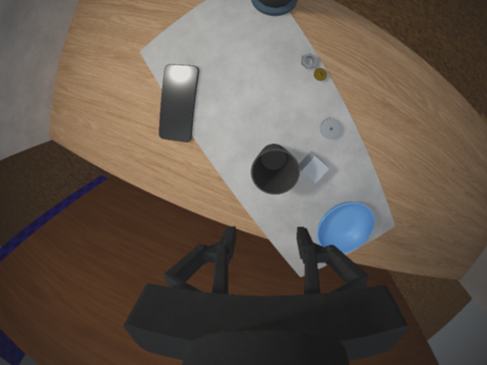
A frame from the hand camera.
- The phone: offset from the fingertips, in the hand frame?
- left 16.9 centimeters, up 10.5 centimeters and forward 25.3 centimeters
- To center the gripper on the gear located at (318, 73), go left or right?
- right
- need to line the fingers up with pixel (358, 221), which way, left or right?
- right
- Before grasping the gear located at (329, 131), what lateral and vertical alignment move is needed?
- right 11.8 centimeters and up 4.7 centimeters
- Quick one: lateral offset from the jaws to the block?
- right 8.5 centimeters
